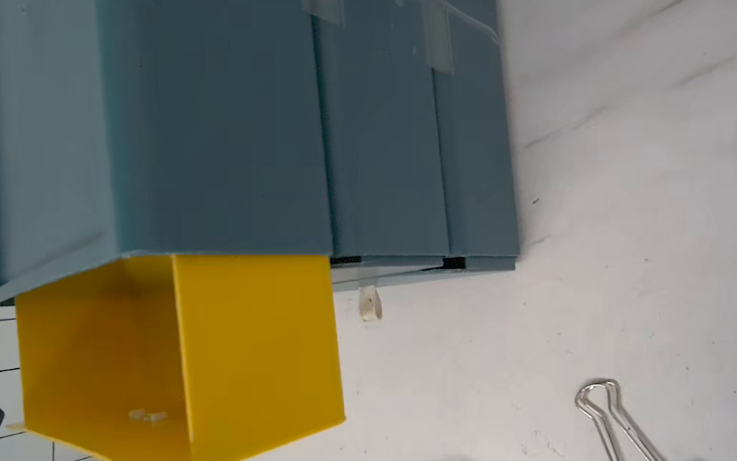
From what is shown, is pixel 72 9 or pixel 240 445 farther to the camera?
pixel 72 9

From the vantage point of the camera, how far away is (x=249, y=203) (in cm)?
14.7

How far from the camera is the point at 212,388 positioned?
0.128m

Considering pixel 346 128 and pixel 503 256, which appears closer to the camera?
pixel 346 128

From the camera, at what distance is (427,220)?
212 millimetres

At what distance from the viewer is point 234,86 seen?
0.154 metres

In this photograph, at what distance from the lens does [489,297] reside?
299mm

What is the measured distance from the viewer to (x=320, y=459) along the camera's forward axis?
1.305ft

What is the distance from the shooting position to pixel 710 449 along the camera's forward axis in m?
0.216

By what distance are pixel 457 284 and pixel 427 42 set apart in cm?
14.1

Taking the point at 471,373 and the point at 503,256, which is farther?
the point at 471,373

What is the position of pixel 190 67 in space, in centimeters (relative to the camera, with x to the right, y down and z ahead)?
(-5.1, -4.2, 14.5)

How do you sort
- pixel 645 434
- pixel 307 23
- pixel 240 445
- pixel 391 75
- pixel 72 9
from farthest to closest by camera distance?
1. pixel 645 434
2. pixel 391 75
3. pixel 307 23
4. pixel 72 9
5. pixel 240 445

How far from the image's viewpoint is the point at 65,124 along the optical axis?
6.23 inches

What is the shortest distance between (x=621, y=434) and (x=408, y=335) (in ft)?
0.482

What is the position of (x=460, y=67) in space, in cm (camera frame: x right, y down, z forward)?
(4.6, -7.5, 25.8)

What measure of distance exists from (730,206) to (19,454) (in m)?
0.773

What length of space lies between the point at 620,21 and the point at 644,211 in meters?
0.091

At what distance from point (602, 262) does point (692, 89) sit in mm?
84

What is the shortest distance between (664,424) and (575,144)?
143 mm

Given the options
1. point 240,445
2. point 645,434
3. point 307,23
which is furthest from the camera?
point 645,434

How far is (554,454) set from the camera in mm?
264

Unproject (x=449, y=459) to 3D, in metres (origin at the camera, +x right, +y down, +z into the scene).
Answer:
(0.055, 0.145, 0.311)
